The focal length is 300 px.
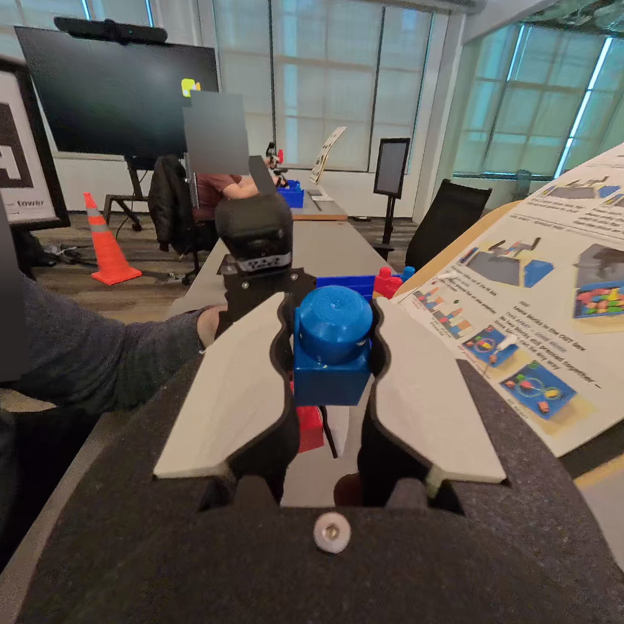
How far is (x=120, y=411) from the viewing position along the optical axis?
18.76 inches

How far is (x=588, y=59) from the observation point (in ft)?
14.631

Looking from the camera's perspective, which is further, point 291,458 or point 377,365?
point 377,365

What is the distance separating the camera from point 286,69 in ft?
14.511

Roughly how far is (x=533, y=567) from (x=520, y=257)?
370 millimetres

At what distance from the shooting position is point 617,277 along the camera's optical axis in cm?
23.9

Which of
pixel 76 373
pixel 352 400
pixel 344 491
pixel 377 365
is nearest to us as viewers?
pixel 377 365

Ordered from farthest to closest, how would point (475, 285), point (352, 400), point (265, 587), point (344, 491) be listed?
point (475, 285)
point (344, 491)
point (352, 400)
point (265, 587)

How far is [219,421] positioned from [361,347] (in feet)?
0.194

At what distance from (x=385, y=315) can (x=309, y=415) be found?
4.53 inches

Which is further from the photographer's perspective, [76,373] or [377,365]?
[76,373]

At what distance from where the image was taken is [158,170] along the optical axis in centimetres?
220.1

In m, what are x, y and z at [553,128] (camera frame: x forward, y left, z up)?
(4.897, -4.039, 3.011)

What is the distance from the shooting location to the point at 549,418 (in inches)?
8.27

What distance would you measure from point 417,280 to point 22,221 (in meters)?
0.838

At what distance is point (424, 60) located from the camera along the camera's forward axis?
4.495 metres

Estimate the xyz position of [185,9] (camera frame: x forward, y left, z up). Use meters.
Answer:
(3.935, 1.496, 3.631)

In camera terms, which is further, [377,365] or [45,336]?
[45,336]

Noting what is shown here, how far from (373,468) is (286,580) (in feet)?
0.123

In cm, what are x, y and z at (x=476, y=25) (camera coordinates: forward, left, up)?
(388.1, -211.9, 361.3)

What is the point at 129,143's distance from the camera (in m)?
3.420

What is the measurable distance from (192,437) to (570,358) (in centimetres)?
28.3

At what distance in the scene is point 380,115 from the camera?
478.6 cm
